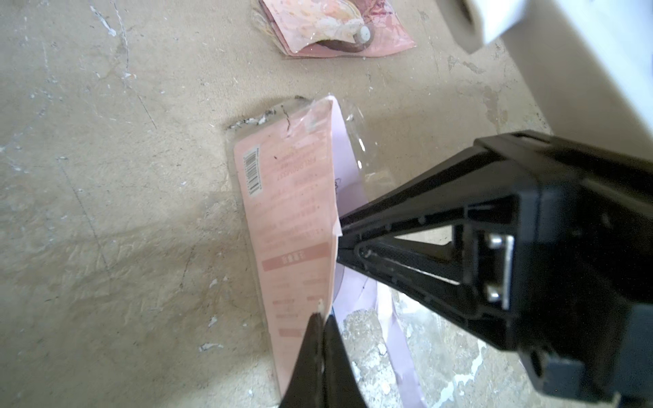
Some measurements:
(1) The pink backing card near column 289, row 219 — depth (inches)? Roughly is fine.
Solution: 5 inches
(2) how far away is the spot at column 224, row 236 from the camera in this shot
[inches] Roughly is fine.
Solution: 6 inches
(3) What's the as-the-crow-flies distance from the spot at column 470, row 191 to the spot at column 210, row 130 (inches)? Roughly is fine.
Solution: 7 inches
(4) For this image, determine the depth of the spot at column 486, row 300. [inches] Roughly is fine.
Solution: 3 inches
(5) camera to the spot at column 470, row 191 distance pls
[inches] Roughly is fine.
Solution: 3 inches
